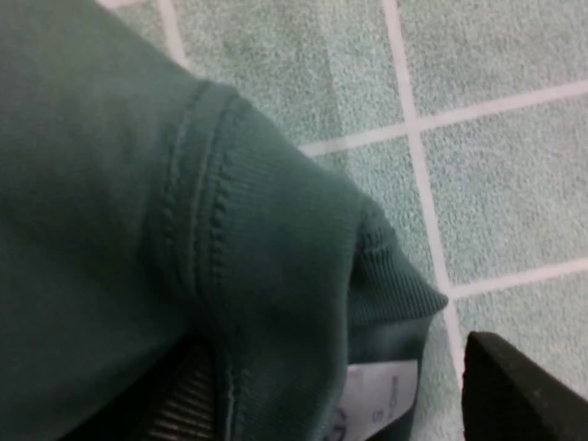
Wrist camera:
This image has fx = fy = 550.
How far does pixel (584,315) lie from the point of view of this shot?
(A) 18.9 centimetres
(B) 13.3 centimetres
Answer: B
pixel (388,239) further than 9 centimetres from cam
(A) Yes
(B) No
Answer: A
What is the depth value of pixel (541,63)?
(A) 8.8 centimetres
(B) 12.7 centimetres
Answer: B
